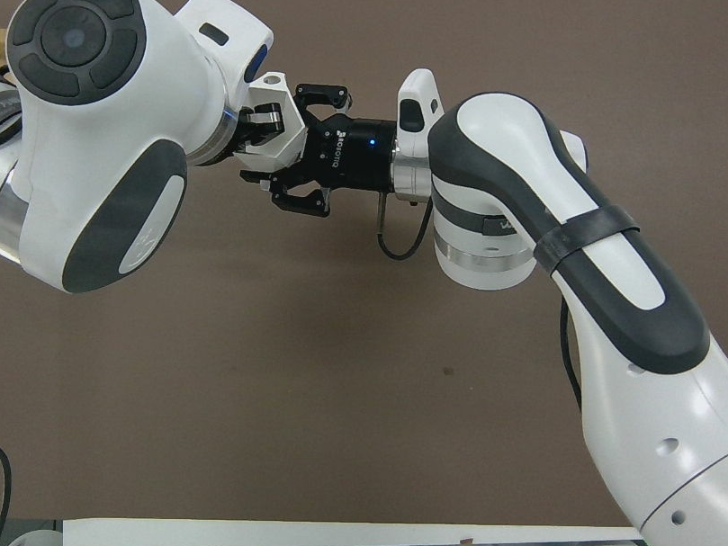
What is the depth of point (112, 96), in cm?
30.2
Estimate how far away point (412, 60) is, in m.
0.877
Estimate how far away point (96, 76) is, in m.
0.300
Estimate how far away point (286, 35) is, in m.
0.880
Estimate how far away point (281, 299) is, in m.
0.845
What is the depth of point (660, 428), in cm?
36.2
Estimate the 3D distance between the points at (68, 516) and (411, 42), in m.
0.798
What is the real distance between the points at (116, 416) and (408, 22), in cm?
68.2
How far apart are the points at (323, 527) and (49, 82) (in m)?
0.706
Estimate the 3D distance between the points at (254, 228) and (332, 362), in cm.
21.3
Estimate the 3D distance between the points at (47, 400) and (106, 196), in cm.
59.7
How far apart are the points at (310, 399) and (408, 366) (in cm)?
14.2
